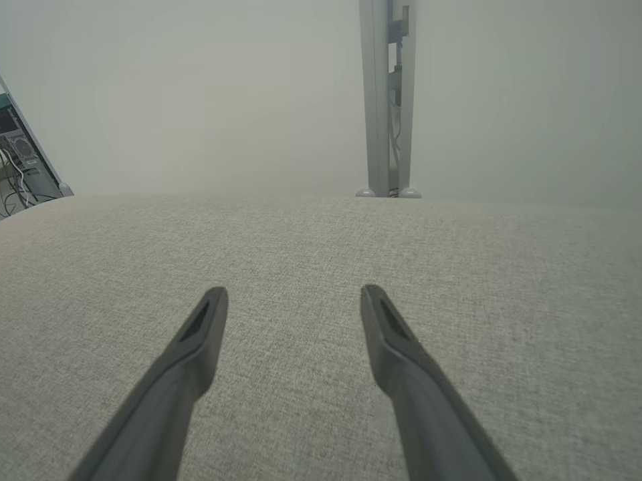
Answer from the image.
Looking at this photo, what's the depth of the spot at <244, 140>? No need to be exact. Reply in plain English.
66 centimetres from the camera.
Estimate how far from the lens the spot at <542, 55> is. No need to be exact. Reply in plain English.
About 45 centimetres from the camera.
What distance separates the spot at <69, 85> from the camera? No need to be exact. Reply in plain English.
About 74 centimetres from the camera.
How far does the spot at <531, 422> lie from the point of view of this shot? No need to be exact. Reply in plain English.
Approximately 12 centimetres.
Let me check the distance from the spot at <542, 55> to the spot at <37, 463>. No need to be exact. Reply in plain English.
61 centimetres or so.
